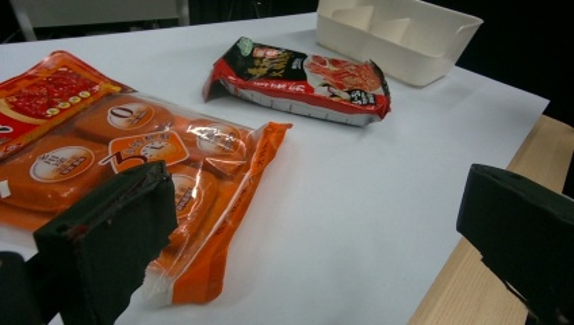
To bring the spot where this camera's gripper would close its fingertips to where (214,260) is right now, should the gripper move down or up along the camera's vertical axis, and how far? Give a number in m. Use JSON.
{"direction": "down", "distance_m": 0.045}

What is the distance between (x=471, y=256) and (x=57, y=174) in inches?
11.46

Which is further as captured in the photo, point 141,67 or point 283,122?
point 141,67

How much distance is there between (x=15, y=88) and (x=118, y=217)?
291 millimetres

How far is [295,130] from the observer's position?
0.303 metres

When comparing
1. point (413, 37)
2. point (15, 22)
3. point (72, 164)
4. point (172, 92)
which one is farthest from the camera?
point (15, 22)

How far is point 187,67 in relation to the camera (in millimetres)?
378

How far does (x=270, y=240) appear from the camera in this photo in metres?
0.197

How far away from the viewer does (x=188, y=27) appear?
49.3 cm

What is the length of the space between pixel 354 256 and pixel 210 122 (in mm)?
155

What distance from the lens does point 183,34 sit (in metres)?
0.466

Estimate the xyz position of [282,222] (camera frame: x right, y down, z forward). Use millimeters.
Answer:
(-4, 43, 210)

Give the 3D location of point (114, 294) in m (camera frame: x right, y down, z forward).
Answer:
(-0.036, 0.027, 0.060)

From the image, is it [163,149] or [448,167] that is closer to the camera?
[163,149]

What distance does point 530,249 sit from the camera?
6.5cm

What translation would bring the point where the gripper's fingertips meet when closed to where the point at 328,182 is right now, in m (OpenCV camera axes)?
(0.025, 0.009, 0.137)

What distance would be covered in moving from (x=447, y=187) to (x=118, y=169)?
27.0cm

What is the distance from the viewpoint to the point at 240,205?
190 mm

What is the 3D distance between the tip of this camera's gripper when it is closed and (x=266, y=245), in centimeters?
9.6

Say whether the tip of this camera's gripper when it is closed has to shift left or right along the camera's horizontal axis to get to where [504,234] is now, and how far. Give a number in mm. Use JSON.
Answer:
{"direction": "right", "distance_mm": 43}

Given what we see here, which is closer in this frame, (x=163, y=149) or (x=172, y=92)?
(x=163, y=149)

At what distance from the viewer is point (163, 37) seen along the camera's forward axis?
443 mm

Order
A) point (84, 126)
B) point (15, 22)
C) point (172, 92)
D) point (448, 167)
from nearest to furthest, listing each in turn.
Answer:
point (84, 126), point (448, 167), point (172, 92), point (15, 22)

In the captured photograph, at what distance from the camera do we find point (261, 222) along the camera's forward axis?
20.7 centimetres

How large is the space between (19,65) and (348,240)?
38.5 centimetres

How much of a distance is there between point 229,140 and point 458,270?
0.637 ft

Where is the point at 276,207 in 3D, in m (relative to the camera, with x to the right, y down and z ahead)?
(-0.008, 0.034, 0.220)
